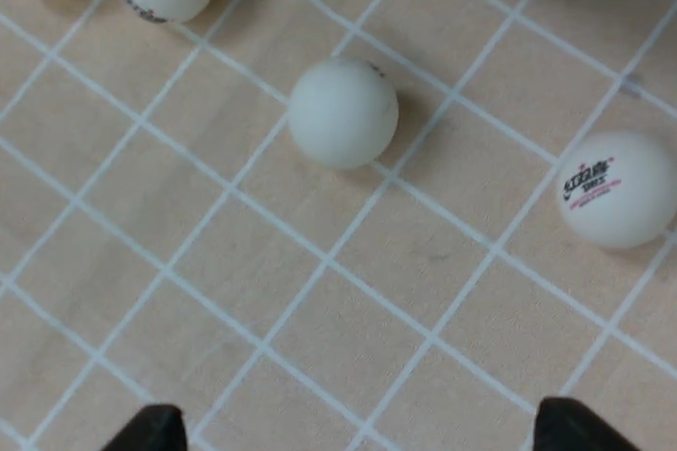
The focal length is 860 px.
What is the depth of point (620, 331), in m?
0.30
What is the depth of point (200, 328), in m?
0.32
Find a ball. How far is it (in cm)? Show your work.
Location: (622, 183)
Edge pixels: (566, 162), (674, 216)
Apparent span = sqrt((674 - 566)^2 + (216 - 162)^2) = 121 px
Real span: about 3.9 cm
Depth = focal length * real span / apparent span = 860 * 3.9 / 121 = 27.7 cm
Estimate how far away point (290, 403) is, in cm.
31.2
